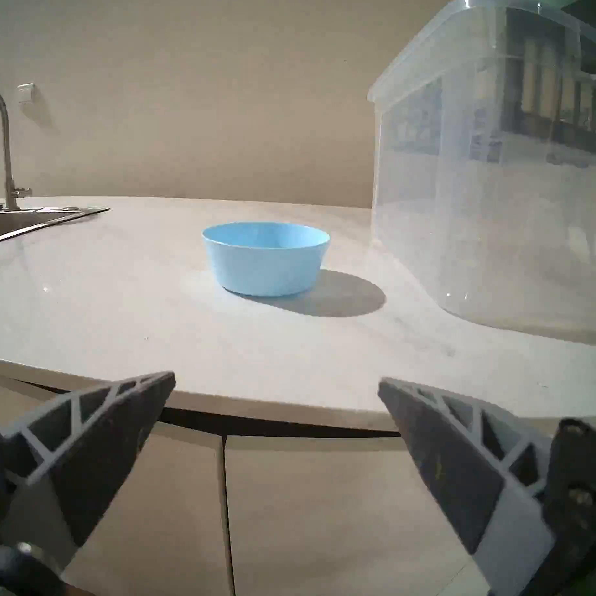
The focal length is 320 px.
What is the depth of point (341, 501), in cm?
15.4
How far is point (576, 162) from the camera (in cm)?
18.1
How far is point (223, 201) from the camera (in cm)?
93.0
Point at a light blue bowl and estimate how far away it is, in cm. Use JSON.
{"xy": [257, 259], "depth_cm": 24.6}
